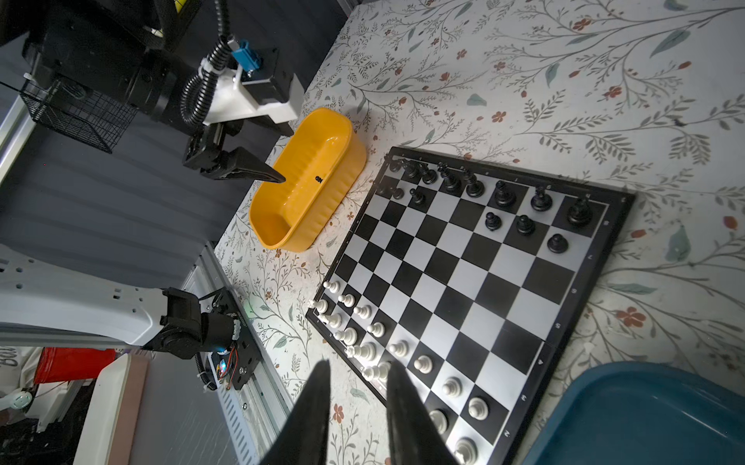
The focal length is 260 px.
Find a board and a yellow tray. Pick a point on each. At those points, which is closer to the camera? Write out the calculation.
Board: pixel (469, 291), depth ~ 27.5 cm
Yellow tray: pixel (293, 207), depth ~ 53.6 cm
Comparison: 27.5 < 53.6
Closer to the camera: board
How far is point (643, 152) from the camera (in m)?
0.243
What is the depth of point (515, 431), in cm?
22.0
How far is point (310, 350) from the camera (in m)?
0.391
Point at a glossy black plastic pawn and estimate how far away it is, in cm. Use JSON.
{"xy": [492, 221], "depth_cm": 27.4}
